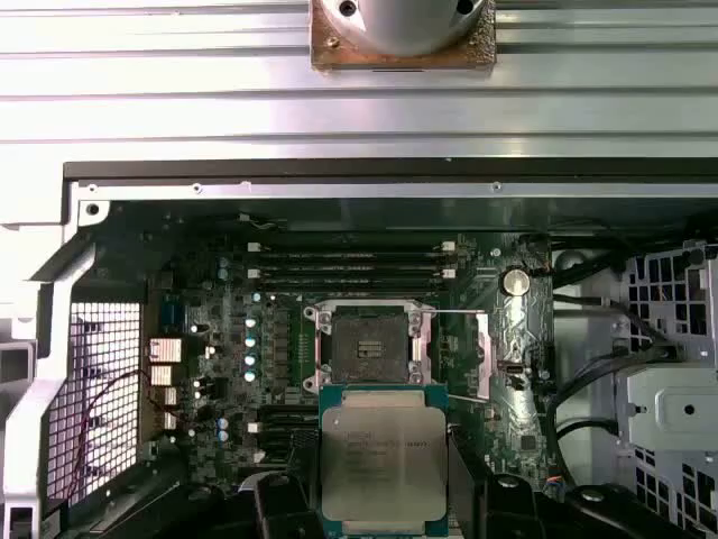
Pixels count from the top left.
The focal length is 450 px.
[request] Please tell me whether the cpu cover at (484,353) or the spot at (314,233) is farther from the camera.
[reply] spot at (314,233)
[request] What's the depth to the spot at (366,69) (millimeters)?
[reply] 378
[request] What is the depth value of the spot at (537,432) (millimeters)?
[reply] 340
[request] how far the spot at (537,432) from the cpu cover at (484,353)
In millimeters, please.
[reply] 98
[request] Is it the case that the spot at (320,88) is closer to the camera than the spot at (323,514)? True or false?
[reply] false
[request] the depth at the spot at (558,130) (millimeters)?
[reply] 370
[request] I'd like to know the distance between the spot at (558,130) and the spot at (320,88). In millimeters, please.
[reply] 203
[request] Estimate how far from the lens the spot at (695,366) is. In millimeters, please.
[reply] 264
